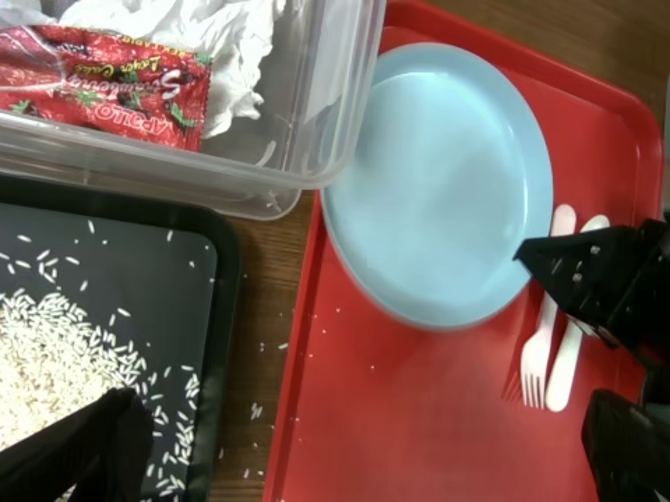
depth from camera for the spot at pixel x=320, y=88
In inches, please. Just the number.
9.8

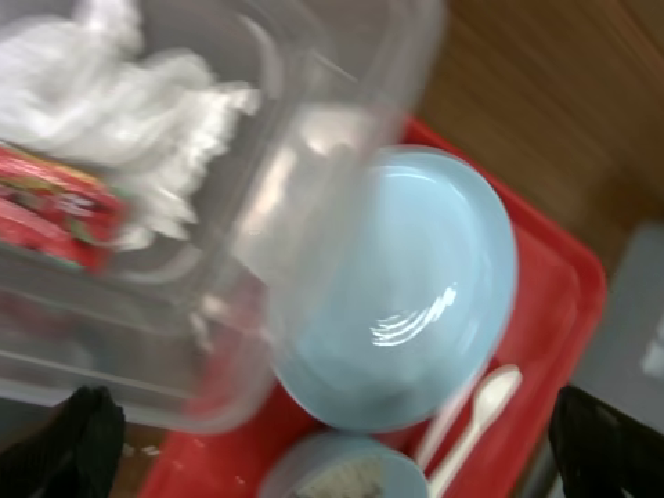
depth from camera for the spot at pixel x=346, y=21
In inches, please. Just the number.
8.8

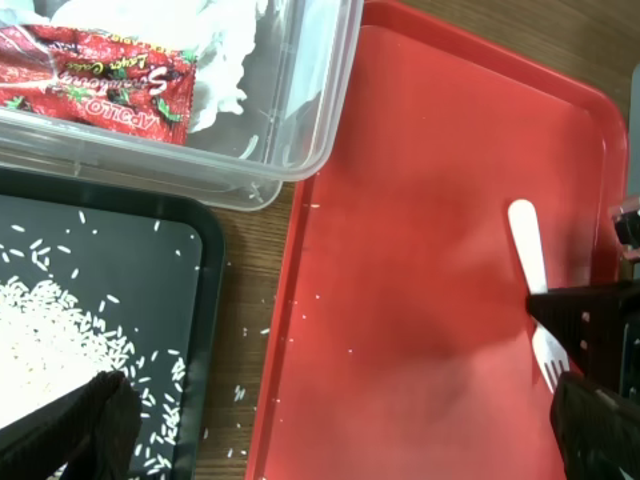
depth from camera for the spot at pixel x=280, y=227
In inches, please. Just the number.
11.5

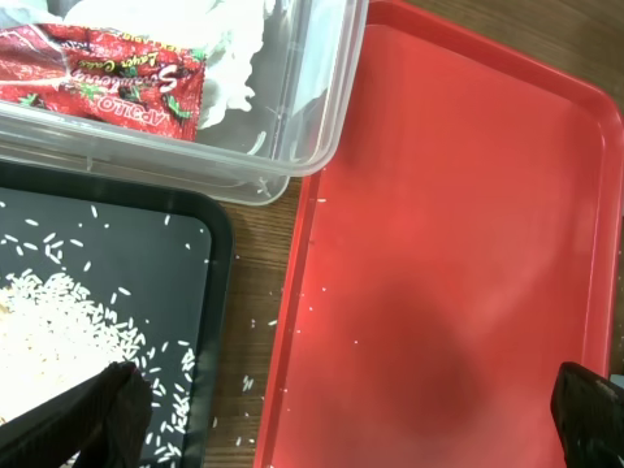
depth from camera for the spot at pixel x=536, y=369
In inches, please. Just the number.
13.4

